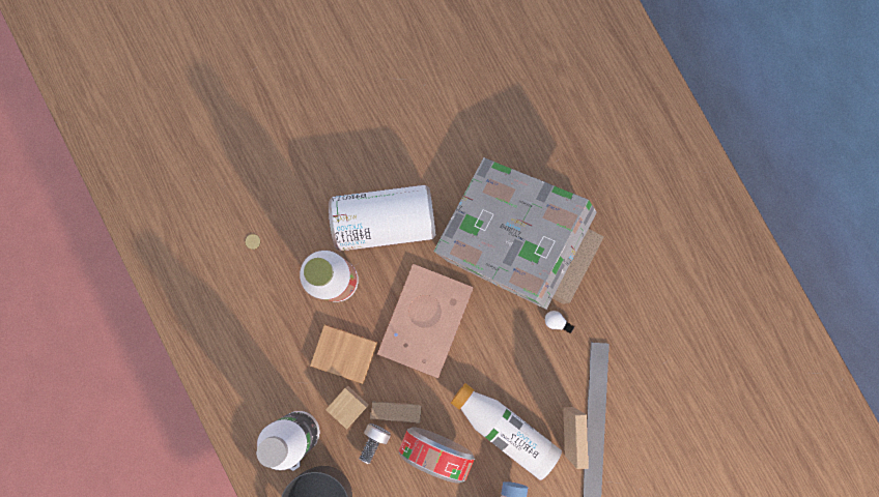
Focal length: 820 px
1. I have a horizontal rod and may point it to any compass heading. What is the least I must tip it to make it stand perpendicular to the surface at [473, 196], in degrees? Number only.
65
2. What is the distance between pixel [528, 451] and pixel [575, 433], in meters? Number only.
0.073
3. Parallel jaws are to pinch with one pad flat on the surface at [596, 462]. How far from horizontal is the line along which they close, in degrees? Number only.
90
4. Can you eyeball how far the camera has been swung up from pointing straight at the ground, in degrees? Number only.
5
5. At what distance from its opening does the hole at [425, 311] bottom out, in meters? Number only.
0.006
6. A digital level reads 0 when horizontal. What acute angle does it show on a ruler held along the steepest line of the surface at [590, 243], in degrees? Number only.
0
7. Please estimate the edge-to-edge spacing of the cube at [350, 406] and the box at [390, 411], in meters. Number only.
0.004
